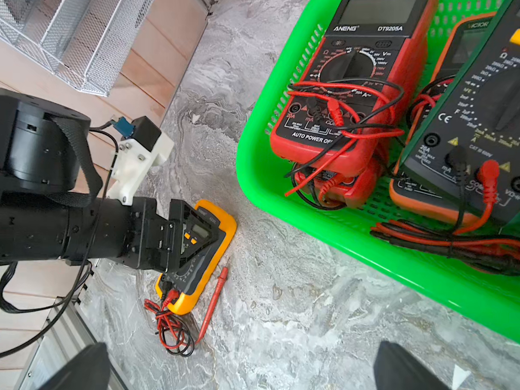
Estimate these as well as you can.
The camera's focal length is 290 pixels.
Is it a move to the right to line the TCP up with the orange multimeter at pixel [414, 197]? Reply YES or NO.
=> YES
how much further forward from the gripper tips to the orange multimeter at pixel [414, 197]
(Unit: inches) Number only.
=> 6.1
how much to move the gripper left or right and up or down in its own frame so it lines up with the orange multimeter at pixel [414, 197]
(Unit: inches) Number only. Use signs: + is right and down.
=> [5.6, 0.8]
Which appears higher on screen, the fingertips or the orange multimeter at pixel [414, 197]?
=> the orange multimeter at pixel [414, 197]
